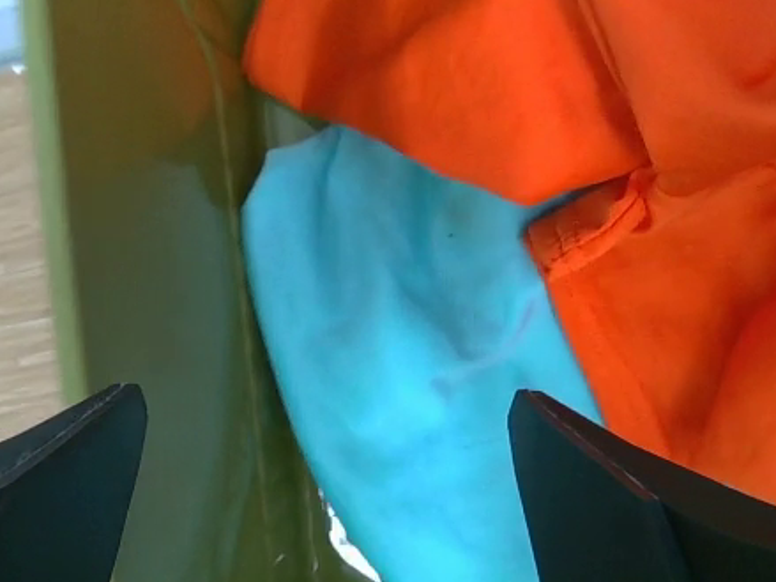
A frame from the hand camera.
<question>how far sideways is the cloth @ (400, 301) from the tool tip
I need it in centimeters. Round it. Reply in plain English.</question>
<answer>The lateral shift required before the jaws line up with the cloth @ (400, 301) is 3 centimetres right.</answer>
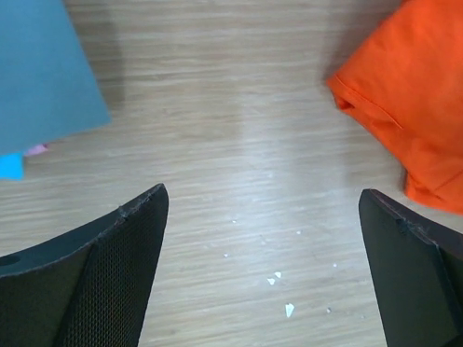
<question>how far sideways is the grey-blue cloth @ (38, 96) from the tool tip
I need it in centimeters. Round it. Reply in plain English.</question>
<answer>The lateral shift required before the jaws line up with the grey-blue cloth is 18 centimetres left.</answer>
